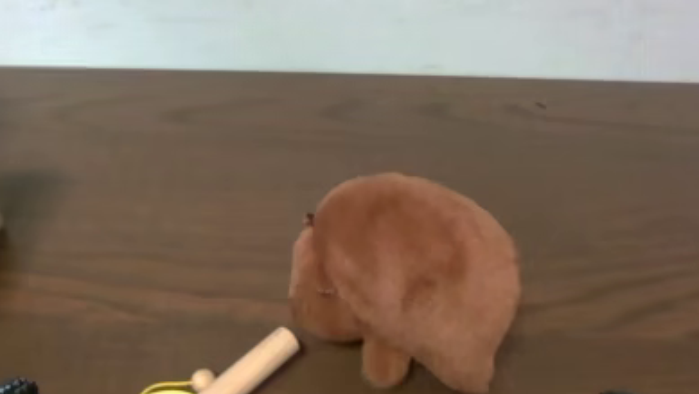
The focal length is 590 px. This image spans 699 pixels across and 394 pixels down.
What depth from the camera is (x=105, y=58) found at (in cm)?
58.4

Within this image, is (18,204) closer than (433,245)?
No

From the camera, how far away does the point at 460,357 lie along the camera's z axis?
0.834 ft

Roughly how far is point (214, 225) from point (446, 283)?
184 mm

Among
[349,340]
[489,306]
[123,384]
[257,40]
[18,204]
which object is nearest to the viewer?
[489,306]

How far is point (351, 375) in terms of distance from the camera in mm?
281

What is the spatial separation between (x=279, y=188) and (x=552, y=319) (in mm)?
199

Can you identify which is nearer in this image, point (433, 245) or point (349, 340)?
point (433, 245)

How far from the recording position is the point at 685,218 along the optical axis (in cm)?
40.5

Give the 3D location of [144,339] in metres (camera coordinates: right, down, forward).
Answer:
(-0.106, 0.074, 0.293)

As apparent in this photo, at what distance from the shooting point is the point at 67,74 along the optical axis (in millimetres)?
571

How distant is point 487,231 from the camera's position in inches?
9.97

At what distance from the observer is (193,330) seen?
300 mm

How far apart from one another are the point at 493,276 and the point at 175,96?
38.6cm

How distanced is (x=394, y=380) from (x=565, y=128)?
321 mm

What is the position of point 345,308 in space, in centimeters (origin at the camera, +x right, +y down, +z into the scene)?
(-0.2, 5.2, 27.0)

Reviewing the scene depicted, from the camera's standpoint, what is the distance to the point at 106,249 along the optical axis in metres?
0.351

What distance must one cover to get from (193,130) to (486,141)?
24.2 cm

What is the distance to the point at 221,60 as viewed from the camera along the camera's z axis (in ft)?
1.930

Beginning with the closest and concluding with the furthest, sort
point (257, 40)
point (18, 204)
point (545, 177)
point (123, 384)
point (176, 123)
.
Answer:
point (123, 384)
point (18, 204)
point (545, 177)
point (176, 123)
point (257, 40)

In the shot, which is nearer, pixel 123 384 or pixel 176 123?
pixel 123 384

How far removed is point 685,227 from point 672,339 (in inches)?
4.39

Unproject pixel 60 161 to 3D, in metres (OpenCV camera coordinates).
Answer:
(-0.222, -0.027, 0.434)
